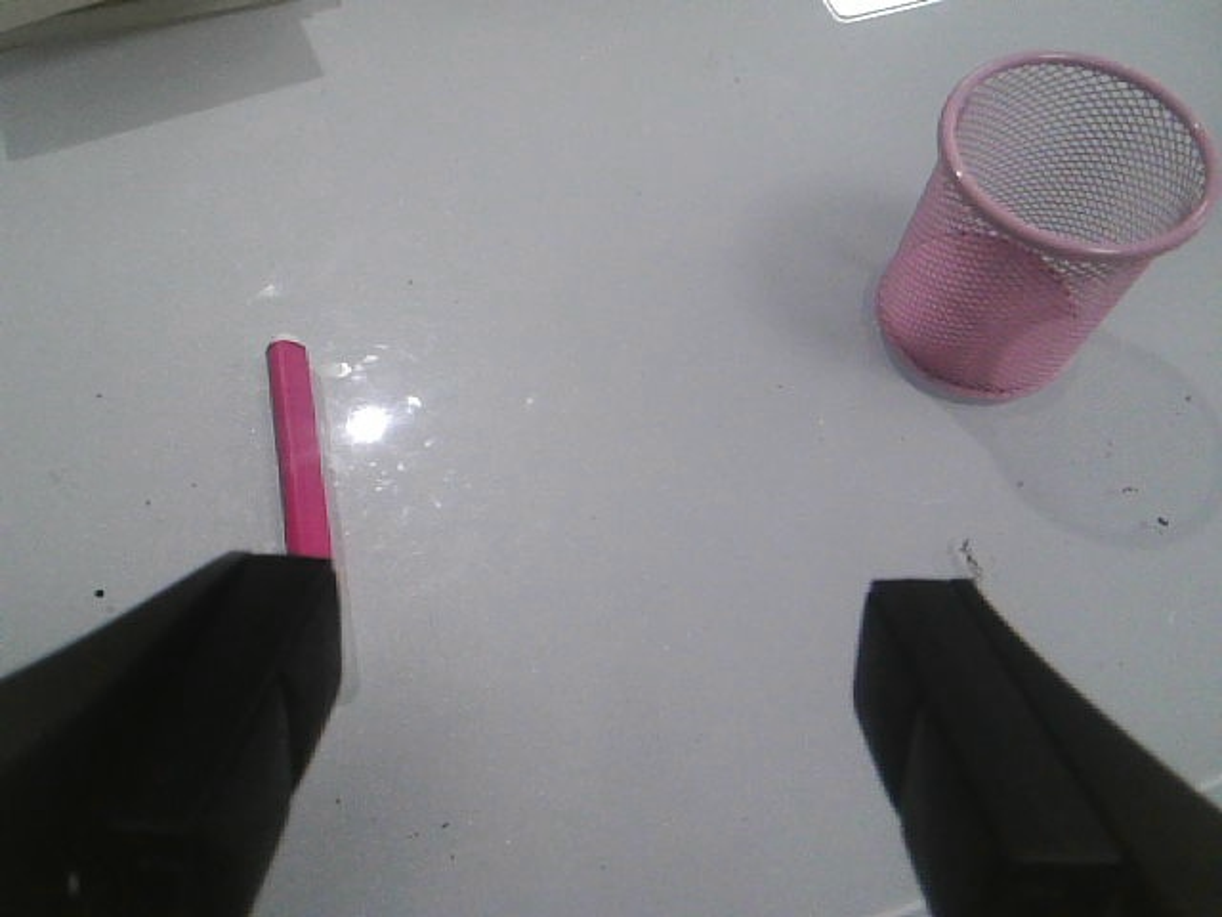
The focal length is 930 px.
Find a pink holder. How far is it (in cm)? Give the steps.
Position in the image: (1075, 172)
Edges: (940, 132), (1114, 300)
Size in pixels = √((1114 − 940)² + (300 − 132)²) = 242 px
Physical size ≈ 8.2 cm
Depth = focal length × physical size / size in pixels = 930 × 8.2 / 242 = 31.5 cm
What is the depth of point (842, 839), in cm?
29.9
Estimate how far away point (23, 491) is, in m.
0.355
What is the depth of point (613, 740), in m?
0.313
